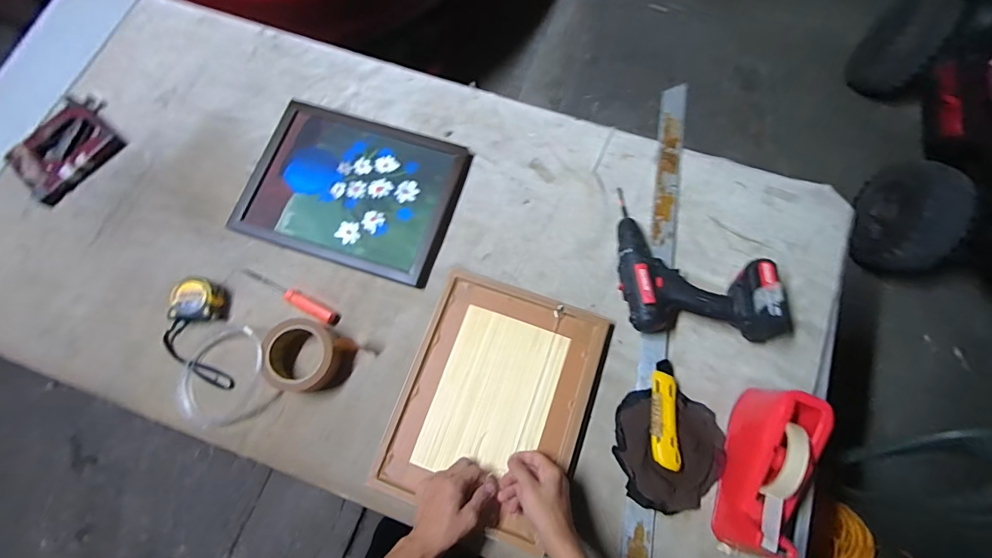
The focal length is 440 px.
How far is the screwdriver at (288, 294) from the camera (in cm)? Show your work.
Opposite edges: (241, 272), (339, 321)
True span across the line of sight: about 17.3 cm
Apparent span = sqrt((339 - 241)^2 + (321 - 272)^2) = 110 px
Depth = focal length * true span / apparent span = 440 * 17.3 / 110 = 69.2 cm
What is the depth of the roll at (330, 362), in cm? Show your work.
Opposite edges: (260, 349), (358, 349)
True span across the line of sight: about 14.2 cm
Apparent span = 358 - 260 = 98 px
Depth = focal length * true span / apparent span = 440 * 14.2 / 98 = 63.8 cm
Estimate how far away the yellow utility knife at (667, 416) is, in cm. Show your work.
Opposite edges: (662, 359), (669, 470)
True span across the line of sight: about 15.6 cm
Apparent span = sqrt((669 - 662)^2 + (470 - 359)^2) = 111 px
Depth = focal length * true span / apparent span = 440 * 15.6 / 111 = 61.8 cm
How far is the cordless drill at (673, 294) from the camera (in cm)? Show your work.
Opposite edges: (618, 286), (785, 286)
True span across the line of sight: about 25.0 cm
Apparent span = 785 - 618 = 167 px
Depth = focal length * true span / apparent span = 440 * 25.0 / 167 = 65.9 cm
